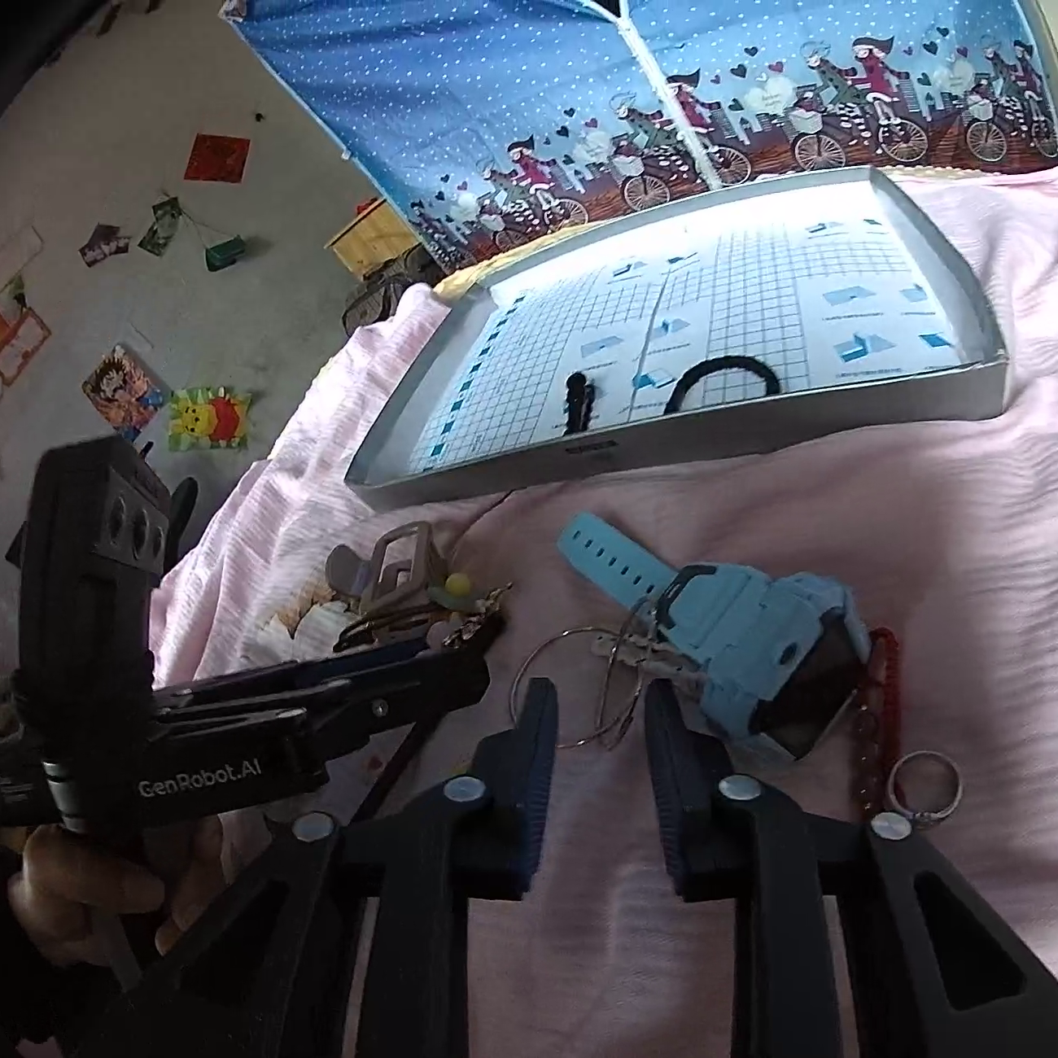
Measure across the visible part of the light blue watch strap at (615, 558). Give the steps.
Physical size ≈ 2.0 cm
Edge pixels: (597, 585), (629, 539)
Apparent size = √((629 − 597)² + (585 − 539)²) = 56 px
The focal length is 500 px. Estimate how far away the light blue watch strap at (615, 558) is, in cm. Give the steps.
Depth = focal length × physical size / apparent size = 500 × 2.0 / 56 = 17.9 cm
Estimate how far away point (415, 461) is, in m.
0.320
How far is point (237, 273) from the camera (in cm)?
149.7
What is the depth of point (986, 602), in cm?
10.9
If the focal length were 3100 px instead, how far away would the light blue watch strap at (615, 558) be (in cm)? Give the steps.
Depth = focal length × physical size / apparent size = 3100 × 2.0 / 56 = 110.7 cm
